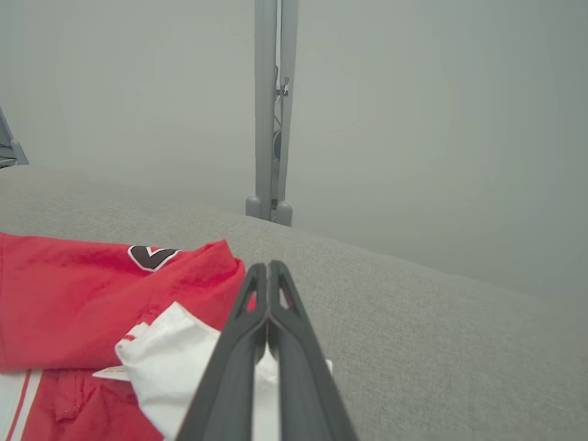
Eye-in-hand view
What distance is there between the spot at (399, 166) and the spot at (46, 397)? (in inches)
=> around 23.0 inches
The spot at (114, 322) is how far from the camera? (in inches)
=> around 7.4 inches
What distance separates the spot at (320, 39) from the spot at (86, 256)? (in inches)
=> around 19.3 inches
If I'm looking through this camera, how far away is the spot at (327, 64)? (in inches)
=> around 21.4 inches
